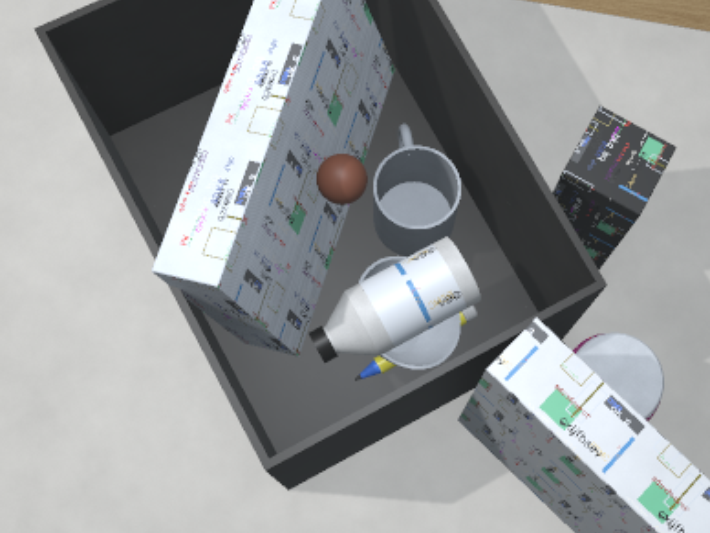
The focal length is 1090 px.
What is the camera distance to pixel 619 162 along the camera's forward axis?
89.6cm

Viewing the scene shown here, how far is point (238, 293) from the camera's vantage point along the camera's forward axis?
2.742 feet

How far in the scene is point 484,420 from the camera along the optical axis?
3.033 feet

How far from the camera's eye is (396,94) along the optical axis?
3.684 feet

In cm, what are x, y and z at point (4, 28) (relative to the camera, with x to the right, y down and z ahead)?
(-35.0, -23.9, 115.1)

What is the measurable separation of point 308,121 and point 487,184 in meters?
0.20

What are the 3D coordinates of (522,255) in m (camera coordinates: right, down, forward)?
(0.158, -0.011, 1.014)

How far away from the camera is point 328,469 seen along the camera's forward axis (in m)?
1.03

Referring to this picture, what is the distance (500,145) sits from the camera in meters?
0.91

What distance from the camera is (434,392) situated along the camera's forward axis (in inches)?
35.76

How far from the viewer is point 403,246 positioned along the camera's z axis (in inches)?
41.16
